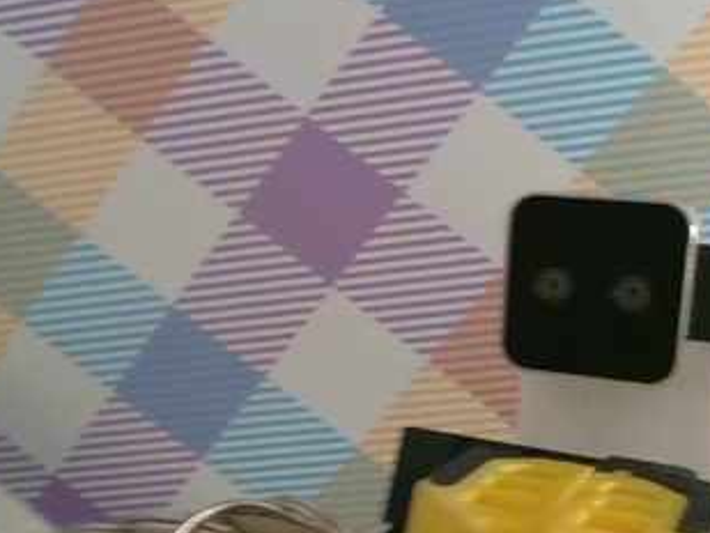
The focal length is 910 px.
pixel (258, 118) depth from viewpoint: 66.4 centimetres
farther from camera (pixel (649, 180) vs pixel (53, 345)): Pixel (53, 345)
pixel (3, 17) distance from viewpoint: 68.7 centimetres
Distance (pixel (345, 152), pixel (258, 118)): 6.8 centimetres
